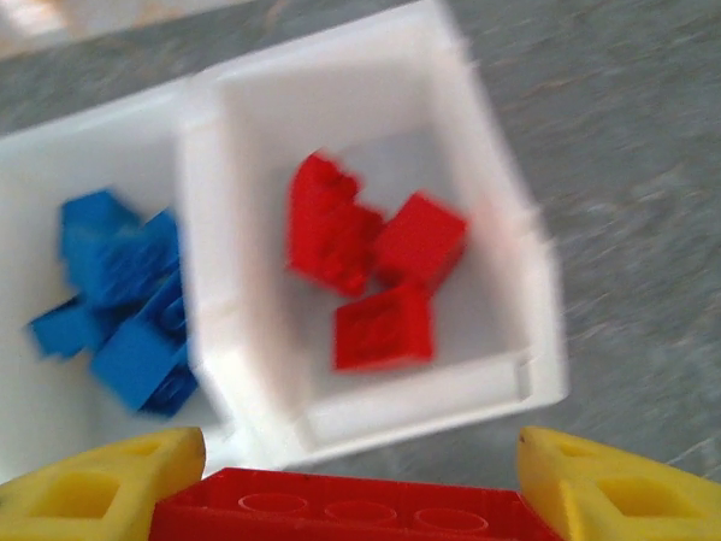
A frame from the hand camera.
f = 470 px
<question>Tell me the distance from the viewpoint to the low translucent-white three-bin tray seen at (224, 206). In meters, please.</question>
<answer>Around 0.192 m.</answer>
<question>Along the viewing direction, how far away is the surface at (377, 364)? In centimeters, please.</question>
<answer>Around 21.1 cm.</answer>
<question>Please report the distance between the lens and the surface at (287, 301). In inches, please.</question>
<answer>Around 9.6 in.</answer>
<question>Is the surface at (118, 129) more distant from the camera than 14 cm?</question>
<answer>Yes.</answer>
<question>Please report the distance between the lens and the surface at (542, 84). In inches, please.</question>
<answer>Around 11.0 in.</answer>
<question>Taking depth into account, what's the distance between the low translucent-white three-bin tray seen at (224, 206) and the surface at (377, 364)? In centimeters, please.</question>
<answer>Around 9.5 cm.</answer>
